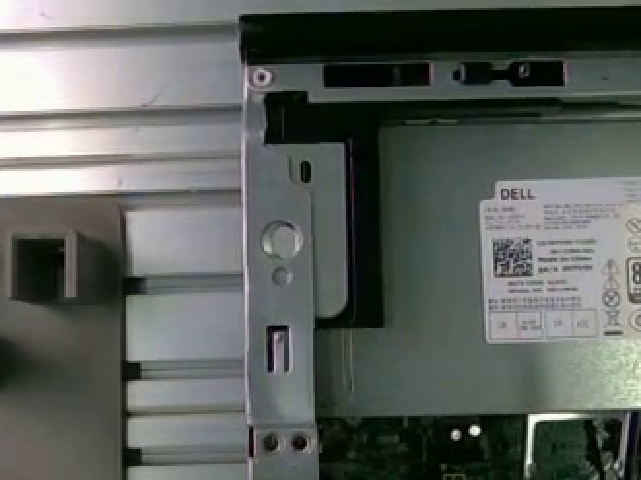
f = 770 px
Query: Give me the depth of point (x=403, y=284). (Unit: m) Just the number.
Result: 0.201
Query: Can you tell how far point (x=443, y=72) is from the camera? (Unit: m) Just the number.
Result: 0.199
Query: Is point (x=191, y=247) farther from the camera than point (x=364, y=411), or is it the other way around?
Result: point (x=191, y=247)
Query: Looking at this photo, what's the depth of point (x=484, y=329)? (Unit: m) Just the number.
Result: 0.200
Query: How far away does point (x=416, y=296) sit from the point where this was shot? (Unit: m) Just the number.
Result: 0.201
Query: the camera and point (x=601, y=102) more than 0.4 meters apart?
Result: Nope.
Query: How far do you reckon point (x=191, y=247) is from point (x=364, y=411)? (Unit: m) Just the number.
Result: 0.182
